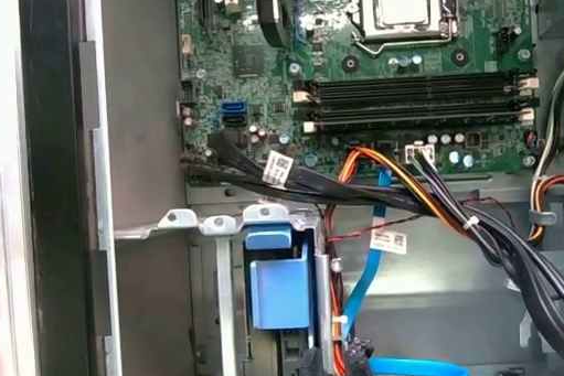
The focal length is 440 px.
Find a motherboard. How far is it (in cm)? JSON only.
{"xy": [331, 40], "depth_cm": 30.3}
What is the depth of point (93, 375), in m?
0.156
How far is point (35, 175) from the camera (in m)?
0.153
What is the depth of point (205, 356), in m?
0.322
